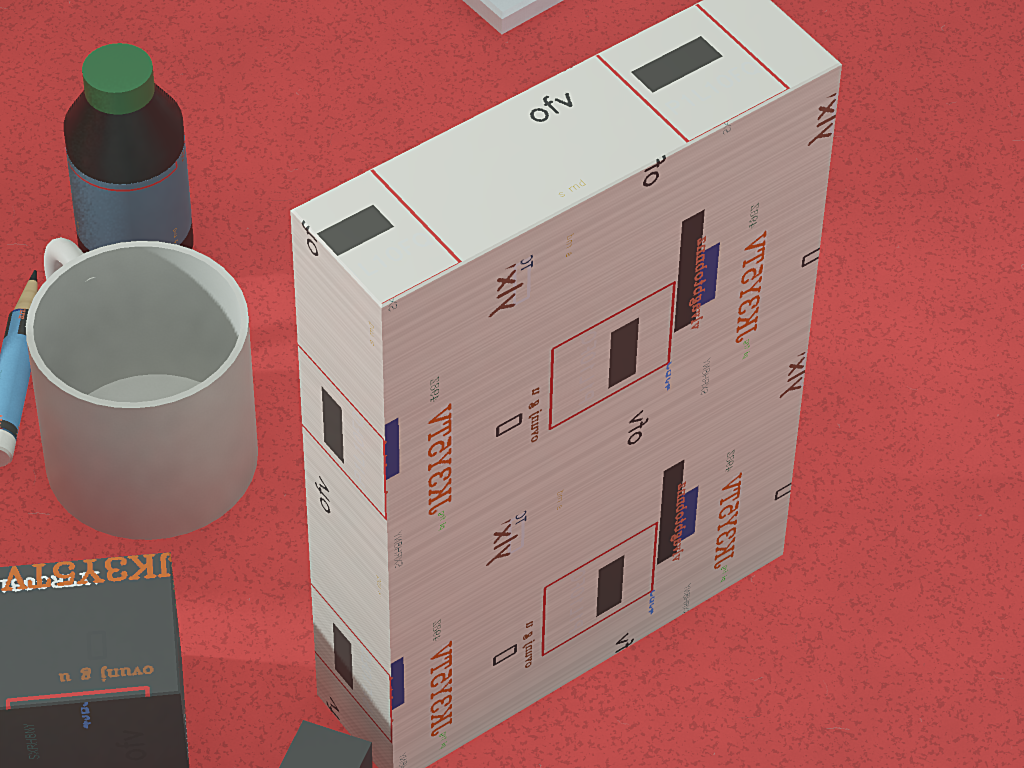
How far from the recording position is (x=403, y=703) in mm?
1306

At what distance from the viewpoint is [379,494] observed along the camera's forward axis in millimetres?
1207

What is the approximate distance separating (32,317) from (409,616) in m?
0.229

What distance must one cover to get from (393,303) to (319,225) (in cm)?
4.2

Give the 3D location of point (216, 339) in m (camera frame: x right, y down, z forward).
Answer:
(-0.125, -0.019, 1.442)

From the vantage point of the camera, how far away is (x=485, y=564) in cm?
127.6

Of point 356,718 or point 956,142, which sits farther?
point 956,142

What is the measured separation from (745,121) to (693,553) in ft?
0.800

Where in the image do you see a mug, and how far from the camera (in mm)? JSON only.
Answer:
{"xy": [142, 352], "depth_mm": 1464}

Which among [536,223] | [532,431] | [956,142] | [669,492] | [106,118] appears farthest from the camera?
[956,142]

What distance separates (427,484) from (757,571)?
245mm

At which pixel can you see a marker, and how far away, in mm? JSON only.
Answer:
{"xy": [14, 371], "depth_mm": 1463}

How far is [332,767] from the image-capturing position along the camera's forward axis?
4.273 ft

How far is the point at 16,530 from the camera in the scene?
142.5cm

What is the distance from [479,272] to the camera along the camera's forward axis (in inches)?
45.18

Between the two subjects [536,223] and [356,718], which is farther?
[356,718]

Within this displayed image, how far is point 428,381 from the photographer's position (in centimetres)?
117.2

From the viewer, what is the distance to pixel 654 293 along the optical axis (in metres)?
1.225

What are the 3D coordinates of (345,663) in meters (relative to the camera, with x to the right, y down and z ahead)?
(-0.065, 0.109, 1.324)
